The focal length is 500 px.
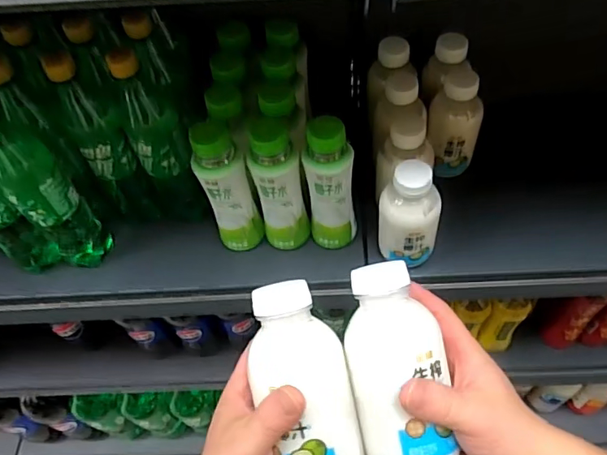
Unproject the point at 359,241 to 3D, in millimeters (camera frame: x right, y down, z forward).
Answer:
(74, 19, 651)

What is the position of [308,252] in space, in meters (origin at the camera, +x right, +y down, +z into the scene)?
(0.007, 0.034, 0.653)

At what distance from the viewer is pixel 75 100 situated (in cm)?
54.8

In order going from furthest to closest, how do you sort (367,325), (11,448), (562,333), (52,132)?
1. (11,448)
2. (562,333)
3. (52,132)
4. (367,325)

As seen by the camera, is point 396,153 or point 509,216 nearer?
point 396,153

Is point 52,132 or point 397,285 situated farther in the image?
point 52,132

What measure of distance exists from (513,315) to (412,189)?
1.403 feet

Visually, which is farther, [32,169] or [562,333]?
[562,333]

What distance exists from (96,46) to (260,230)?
270mm

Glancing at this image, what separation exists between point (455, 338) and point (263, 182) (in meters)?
0.281

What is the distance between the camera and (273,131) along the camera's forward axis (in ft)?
1.708

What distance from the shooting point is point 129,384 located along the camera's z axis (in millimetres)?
1099

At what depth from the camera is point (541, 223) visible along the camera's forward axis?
1065 mm

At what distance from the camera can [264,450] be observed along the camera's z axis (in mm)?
311

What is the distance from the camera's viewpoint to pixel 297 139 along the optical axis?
55.4cm

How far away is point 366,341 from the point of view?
0.336 m

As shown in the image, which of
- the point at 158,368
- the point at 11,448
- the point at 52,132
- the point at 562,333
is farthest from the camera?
the point at 11,448

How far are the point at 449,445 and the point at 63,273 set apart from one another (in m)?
0.559

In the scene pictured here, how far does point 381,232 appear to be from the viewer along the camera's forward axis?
59.1 cm

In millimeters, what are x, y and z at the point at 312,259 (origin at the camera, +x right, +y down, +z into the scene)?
(13, 43, 654)

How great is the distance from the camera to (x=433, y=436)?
0.310 metres

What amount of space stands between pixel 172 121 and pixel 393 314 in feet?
1.165

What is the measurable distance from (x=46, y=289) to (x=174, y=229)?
0.181m
